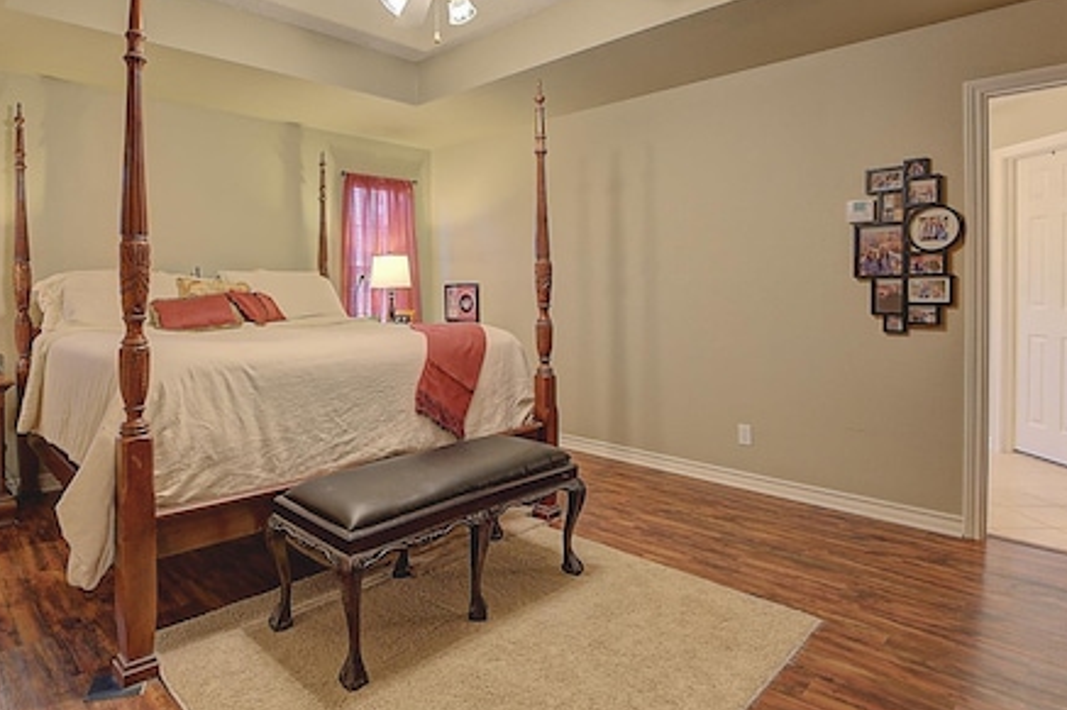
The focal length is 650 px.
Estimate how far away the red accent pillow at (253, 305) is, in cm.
396.7
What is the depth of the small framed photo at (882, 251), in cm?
335.0
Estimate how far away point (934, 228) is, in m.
3.164
